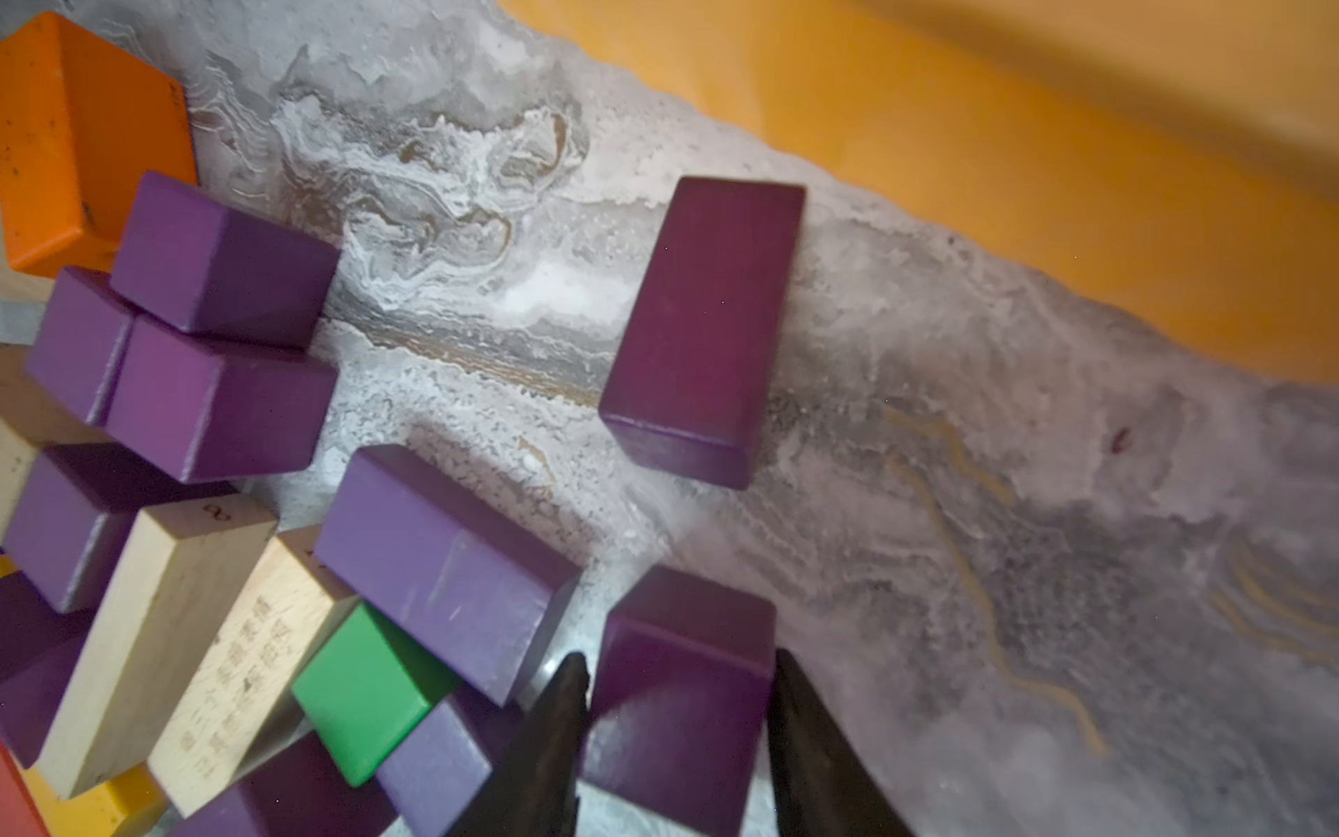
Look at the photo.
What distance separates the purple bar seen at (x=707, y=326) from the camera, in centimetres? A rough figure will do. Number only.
9
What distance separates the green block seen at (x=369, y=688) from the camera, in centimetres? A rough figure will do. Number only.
11
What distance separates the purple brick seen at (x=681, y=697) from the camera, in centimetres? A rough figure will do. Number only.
8
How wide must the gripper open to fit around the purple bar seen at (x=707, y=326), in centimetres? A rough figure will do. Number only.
3
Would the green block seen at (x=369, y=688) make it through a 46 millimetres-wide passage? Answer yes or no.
Yes
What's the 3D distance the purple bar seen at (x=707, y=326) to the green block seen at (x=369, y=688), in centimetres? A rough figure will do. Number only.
11
